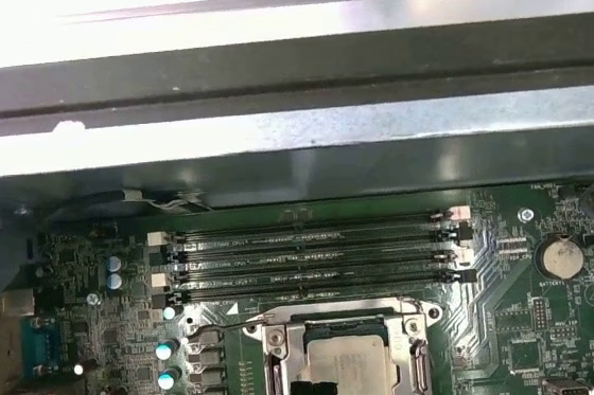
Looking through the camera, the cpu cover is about 21.3 cm away.
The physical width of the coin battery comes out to 2.4 cm.
